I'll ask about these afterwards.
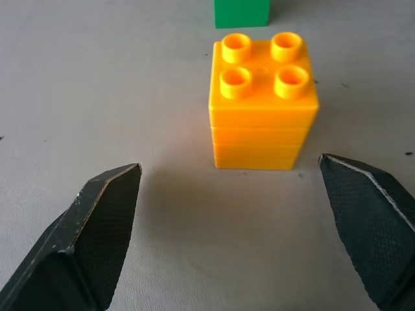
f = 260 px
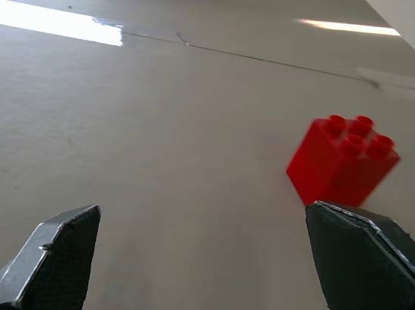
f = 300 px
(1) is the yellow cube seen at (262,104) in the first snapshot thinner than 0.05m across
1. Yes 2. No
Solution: 1.
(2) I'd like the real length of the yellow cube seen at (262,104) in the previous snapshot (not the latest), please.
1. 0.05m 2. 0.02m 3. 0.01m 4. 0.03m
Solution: 1.
